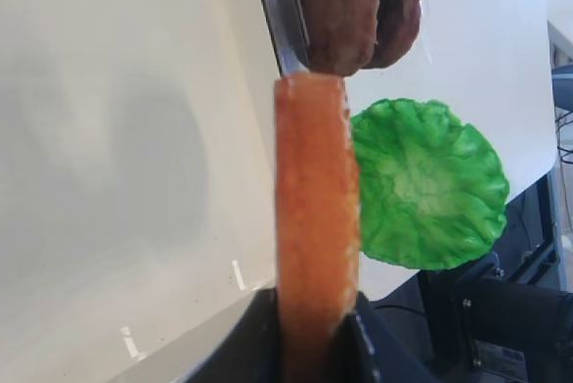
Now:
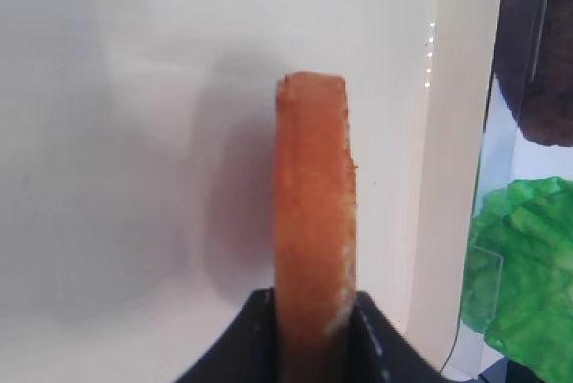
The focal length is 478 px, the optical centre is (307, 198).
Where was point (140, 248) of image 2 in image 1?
[33, 201]
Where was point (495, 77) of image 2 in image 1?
[291, 49]
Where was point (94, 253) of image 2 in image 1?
[0, 206]
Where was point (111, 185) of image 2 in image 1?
[1, 159]
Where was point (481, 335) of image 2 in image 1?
hidden
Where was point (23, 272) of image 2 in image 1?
out of view
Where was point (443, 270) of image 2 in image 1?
hidden
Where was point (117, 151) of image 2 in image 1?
[0, 136]
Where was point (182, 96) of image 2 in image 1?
[37, 95]
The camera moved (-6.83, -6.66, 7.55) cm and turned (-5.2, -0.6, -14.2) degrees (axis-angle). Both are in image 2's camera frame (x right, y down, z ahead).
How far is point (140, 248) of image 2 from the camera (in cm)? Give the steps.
Match in image 1: (33, 201)
Lens distortion: small
Corrected for the turn = (33, 201) rotated by (5.2, 0.6, 14.2) degrees = (50, 91)
Shift in y = 91 - 248 = -157 px
Pixels from centre = 91 - 198 = -107 px
Depth = (focal length * move down - pixels from centre * move ahead) / shift = (478 * (-6.66) - (-107) * 7.55) / (-157) = (-3183.48 - (-807.85)) / (-157) = -2375.63 / (-157) = 15.1 cm
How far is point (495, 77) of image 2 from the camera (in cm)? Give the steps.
Match in image 1: (291, 49)
Lens distortion: small
Corrected for the turn = (291, 49) rotated by (5.2, 0.6, 14.2) degrees = (339, 2)
Shift in x = 339 - 495 = -156 px
Pixels from centre = 339 - 307 = 32 px
Depth = (focal length * move right - pixels from centre * move ahead) / shift = (478 * (-6.83) - 32 * 7.55) / (-156) = (-3264.74 - 241.6) / (-156) = -3506.34 / (-156) = 22.5 cm
